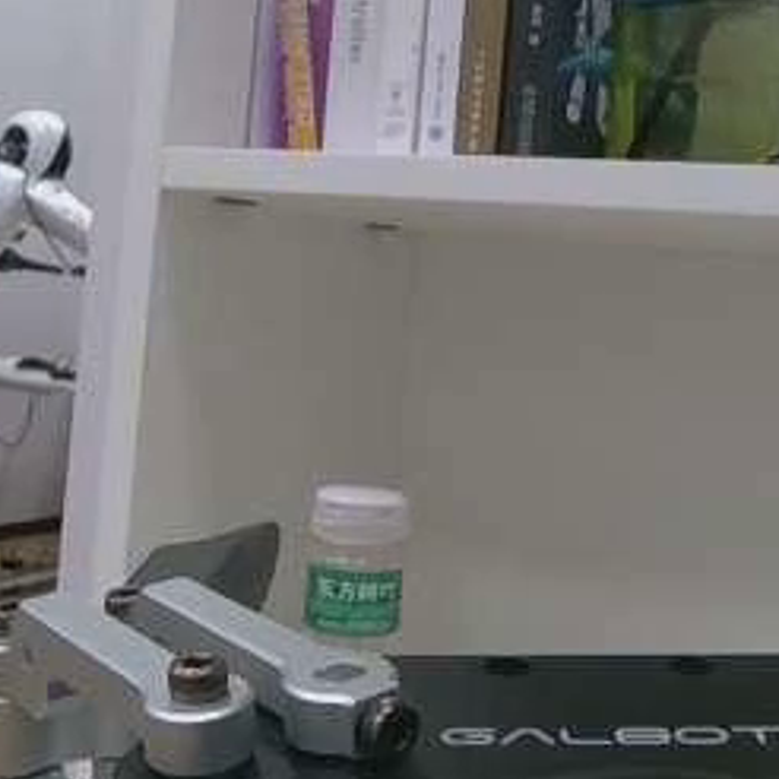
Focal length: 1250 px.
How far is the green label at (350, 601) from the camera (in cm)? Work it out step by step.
Actual size ≈ 3.8 cm
Edges: (309, 598), (401, 606)
Size in pixels = √((401 - 309)² + (606 - 598)²) = 92 px
Distance from the camera = focal length · actual size / size in pixels = 1250 · 3.8 / 92 = 51.6 cm
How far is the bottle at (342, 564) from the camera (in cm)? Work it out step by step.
Actual size ≈ 4.0 cm
Edges: (308, 561), (402, 571)
Size in pixels = √((402 - 308)² + (571 - 561)²) = 95 px
Distance from the camera = focal length · actual size / size in pixels = 1250 · 4.0 / 95 = 52.6 cm
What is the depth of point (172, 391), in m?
0.561
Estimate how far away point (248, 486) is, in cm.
61.9
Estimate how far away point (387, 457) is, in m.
0.746
